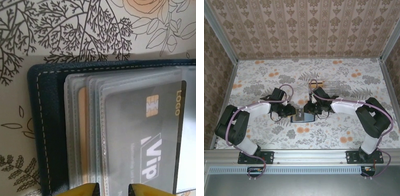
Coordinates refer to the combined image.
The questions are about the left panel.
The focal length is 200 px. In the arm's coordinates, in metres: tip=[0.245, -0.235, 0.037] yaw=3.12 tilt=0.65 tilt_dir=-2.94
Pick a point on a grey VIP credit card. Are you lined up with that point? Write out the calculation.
Grey VIP credit card: at (145, 133)
Where the gripper would land, going straight down: (101, 181)
Offset right in the picture ≈ 0.028 m
Offset up in the picture ≈ 0.020 m
Picture right, in the arm's axes = (cos(yaw), sin(yaw)) = (cos(3.12), sin(3.12)) = (-1.000, 0.022)
Picture up, in the arm's axes = (-sin(yaw), cos(yaw)) = (-0.022, -1.000)
Move = offset right × picture right + offset up × picture up = 0.028 × (-1.000, 0.022) + 0.020 × (-0.022, -1.000) = (-0.028, -0.019) m
Goal = tip + move = (0.245, -0.235) + (-0.028, -0.019) = (0.217, -0.254) m
Distance to move = √((-0.028)² + (-0.019)²) = 0.034 m
Lined up (within 0.02 m)? 0.034 ≥ 0.02, so no
